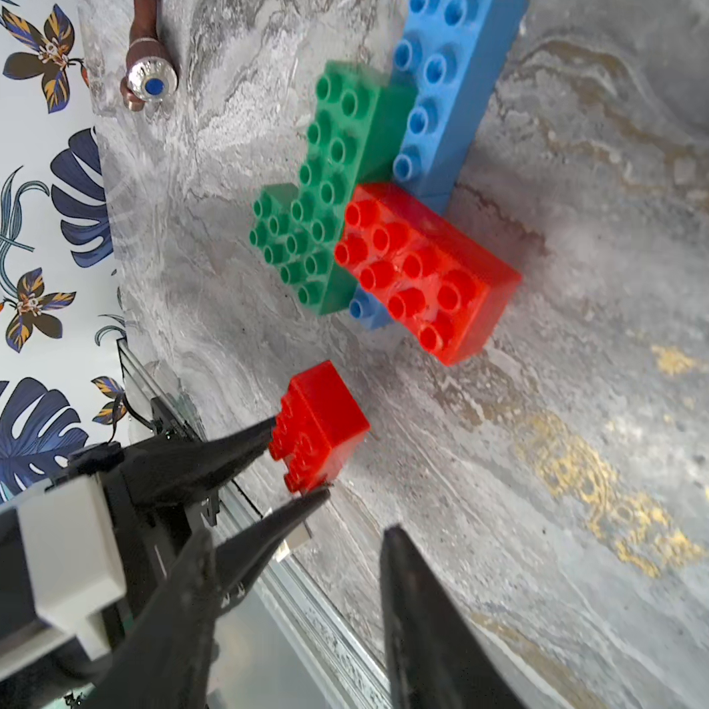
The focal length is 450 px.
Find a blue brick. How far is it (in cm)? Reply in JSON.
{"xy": [465, 17], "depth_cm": 13.6}
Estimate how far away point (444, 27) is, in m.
0.144
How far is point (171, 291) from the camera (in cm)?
49.5
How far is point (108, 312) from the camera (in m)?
0.770
